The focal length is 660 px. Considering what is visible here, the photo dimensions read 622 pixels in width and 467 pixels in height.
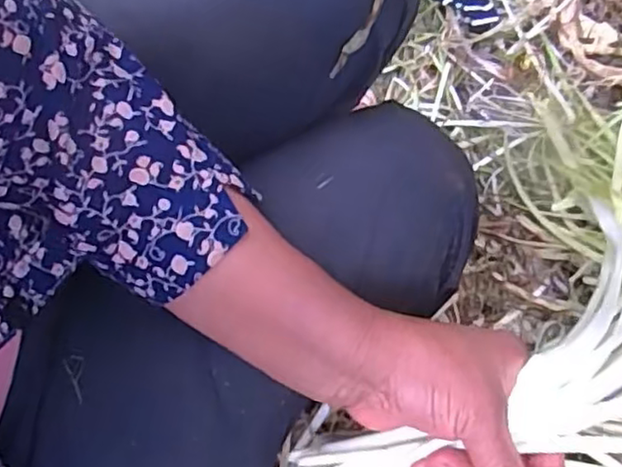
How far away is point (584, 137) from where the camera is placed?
0.594 m

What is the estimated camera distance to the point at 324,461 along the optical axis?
35.0 centimetres

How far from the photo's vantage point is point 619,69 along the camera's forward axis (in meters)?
0.620

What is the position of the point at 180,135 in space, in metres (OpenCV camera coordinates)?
(-0.061, -0.047, 0.306)

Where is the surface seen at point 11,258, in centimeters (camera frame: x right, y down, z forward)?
(-14.8, 1.0, 33.4)

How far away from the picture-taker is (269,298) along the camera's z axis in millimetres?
304

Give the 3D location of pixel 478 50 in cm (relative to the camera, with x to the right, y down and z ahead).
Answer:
(17.8, -19.5, 67.3)

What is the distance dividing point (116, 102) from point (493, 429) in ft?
0.729

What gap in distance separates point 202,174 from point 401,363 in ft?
0.407

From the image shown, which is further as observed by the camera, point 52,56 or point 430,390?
point 430,390

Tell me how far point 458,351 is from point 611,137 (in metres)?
0.373

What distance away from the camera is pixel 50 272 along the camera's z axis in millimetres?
343

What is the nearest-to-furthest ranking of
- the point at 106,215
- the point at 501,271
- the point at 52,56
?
the point at 52,56 < the point at 106,215 < the point at 501,271

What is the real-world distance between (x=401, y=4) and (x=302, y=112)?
0.256 ft

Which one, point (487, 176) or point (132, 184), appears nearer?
point (132, 184)

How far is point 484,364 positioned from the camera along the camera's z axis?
1.029 ft

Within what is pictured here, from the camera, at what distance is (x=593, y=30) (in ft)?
2.020

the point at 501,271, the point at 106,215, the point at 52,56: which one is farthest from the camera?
the point at 501,271

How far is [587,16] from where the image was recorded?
63.5cm

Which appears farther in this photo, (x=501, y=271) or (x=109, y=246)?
(x=501, y=271)

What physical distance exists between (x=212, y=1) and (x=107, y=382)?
199 mm

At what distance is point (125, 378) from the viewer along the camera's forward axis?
350 millimetres
